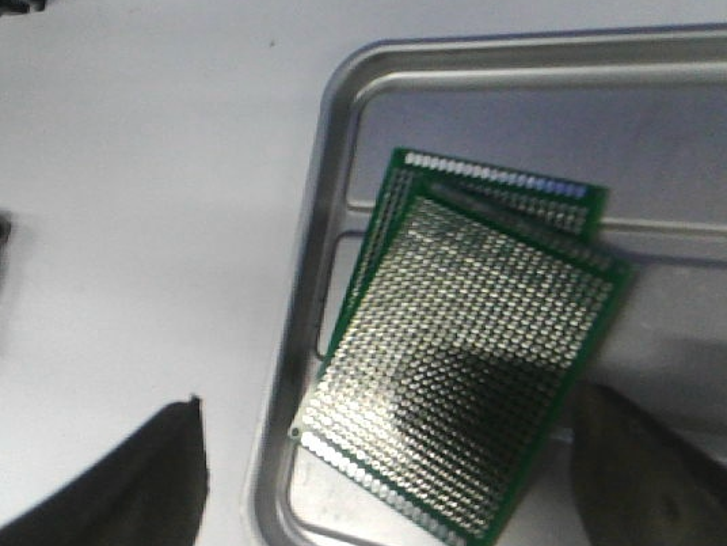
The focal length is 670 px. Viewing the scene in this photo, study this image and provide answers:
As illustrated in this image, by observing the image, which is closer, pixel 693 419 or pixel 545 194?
pixel 693 419

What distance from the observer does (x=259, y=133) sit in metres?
0.221

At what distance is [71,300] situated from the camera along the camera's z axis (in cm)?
23.8

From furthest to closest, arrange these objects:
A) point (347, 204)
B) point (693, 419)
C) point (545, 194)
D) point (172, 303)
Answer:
point (172, 303)
point (347, 204)
point (545, 194)
point (693, 419)

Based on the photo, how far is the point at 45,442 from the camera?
0.230 metres

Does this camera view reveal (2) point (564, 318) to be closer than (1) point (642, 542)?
No

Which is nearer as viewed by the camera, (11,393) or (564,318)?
(564,318)

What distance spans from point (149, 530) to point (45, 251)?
0.599ft

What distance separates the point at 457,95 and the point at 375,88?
0.087ft

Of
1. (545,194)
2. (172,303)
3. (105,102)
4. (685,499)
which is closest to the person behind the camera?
(685,499)

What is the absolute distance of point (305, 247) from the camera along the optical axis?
197 millimetres

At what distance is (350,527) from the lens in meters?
0.180

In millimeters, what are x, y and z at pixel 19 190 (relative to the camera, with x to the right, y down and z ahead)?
(-131, -31, 259)

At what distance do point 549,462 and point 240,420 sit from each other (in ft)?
0.300

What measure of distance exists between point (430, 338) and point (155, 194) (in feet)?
0.377

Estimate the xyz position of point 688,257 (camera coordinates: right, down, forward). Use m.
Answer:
(0.079, -0.004, 0.161)

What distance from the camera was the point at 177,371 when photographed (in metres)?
0.215

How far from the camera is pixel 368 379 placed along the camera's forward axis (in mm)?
182

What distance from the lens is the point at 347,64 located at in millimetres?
201

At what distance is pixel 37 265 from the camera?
0.248m

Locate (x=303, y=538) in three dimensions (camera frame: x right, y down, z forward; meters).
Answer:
(-0.016, 0.072, 0.184)

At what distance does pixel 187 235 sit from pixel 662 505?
17.5cm

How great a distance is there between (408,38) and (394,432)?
0.118 meters
